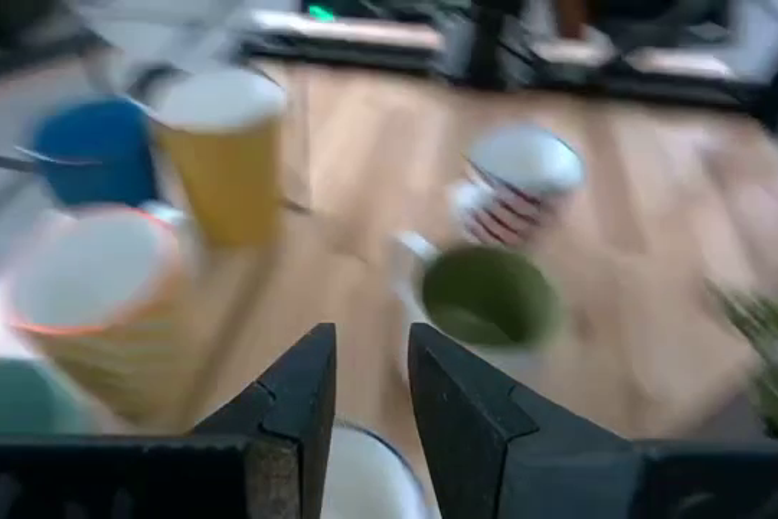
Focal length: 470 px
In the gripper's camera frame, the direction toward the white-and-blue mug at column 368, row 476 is down.
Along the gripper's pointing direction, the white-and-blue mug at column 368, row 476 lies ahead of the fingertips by 6.9 centimeters.
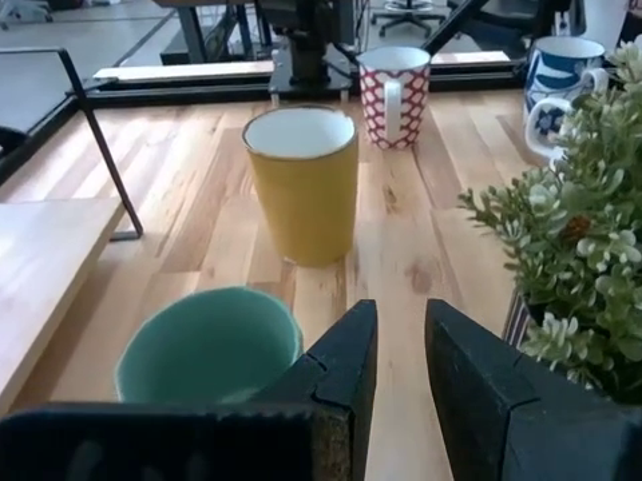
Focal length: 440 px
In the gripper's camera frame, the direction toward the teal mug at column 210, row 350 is down.
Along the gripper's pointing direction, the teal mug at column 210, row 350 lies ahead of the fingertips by 12.0 centimeters.
